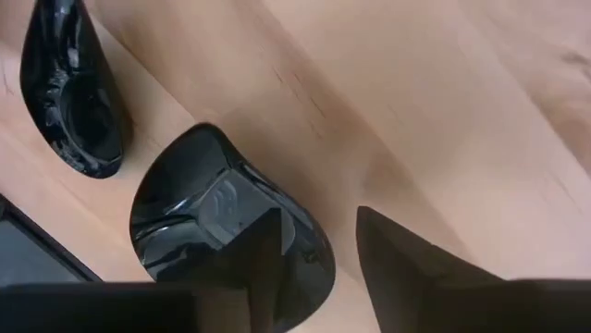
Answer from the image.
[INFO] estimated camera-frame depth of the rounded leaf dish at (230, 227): 4 inches
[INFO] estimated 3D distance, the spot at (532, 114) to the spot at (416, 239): 2 inches
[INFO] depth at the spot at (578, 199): 4 inches
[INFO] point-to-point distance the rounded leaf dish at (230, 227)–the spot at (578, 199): 5 inches
